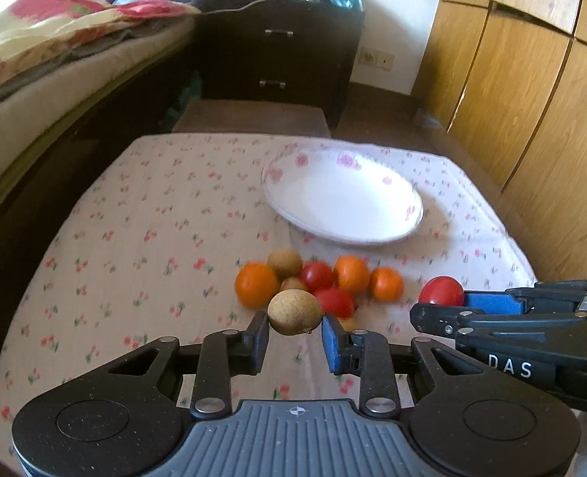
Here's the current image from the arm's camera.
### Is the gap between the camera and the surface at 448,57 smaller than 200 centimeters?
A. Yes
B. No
A

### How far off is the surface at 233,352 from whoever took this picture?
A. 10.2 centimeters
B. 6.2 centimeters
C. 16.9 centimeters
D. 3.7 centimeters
A

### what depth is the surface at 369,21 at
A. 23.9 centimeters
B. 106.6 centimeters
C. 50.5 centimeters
B

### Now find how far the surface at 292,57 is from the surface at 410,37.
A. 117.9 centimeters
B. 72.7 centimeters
B

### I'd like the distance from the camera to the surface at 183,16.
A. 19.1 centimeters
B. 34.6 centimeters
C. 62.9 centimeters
C

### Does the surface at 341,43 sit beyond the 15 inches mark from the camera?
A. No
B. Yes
B

